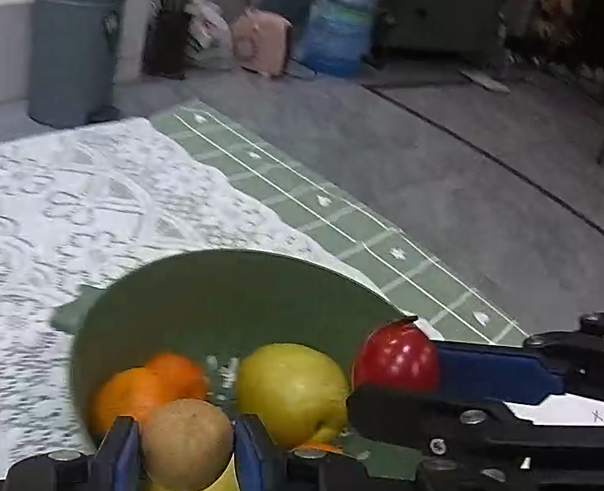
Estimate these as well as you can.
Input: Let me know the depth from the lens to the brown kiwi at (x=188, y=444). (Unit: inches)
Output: 5.4 inches.
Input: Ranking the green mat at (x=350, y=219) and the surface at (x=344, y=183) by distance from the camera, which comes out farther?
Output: The surface at (x=344, y=183).
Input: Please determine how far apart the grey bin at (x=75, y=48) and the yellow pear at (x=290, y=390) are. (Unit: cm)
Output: 134.9 centimeters.
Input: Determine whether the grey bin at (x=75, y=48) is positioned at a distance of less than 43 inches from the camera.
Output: No.
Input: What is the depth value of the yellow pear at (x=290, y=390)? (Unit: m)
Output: 0.307 meters.
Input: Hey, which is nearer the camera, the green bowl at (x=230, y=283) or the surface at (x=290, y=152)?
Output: The green bowl at (x=230, y=283).
